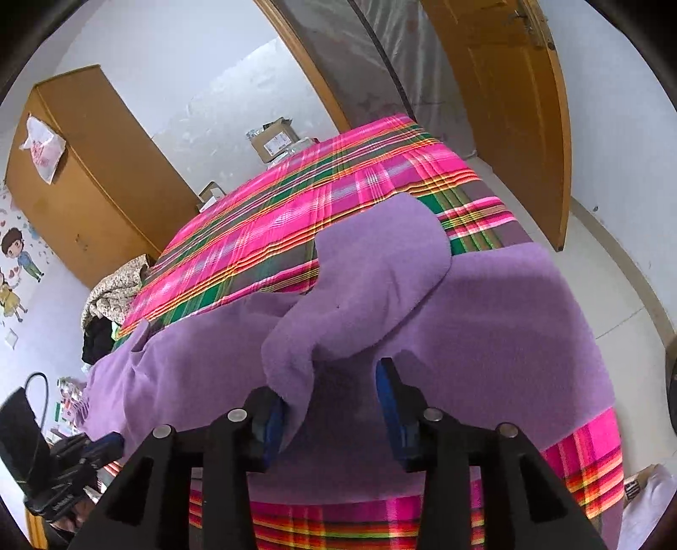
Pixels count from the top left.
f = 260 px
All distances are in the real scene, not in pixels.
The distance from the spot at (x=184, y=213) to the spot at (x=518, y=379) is 160.8 cm.
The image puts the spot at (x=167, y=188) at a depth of 116.9 cm.
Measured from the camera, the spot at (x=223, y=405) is 17.1 cm away.
